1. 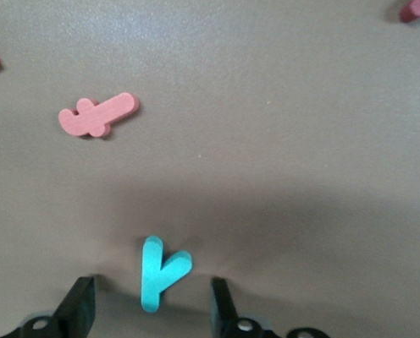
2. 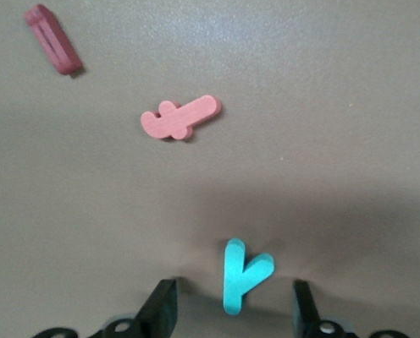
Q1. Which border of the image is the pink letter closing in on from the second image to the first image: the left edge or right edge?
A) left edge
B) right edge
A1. A

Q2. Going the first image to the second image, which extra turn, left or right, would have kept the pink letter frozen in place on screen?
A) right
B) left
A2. A

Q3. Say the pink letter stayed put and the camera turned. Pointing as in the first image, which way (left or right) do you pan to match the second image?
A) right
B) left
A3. B

